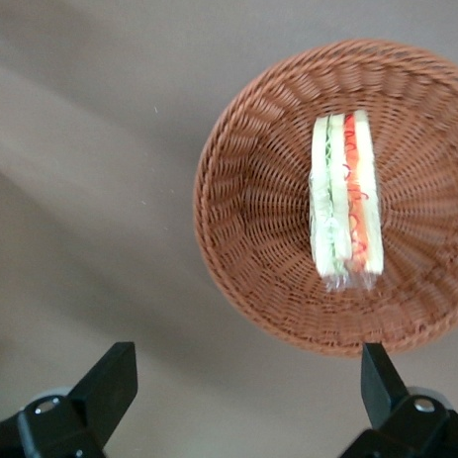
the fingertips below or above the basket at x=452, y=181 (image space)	Below.
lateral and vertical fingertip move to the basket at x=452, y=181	Right 7.0in, up 2.4in.
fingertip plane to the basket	8.4in.
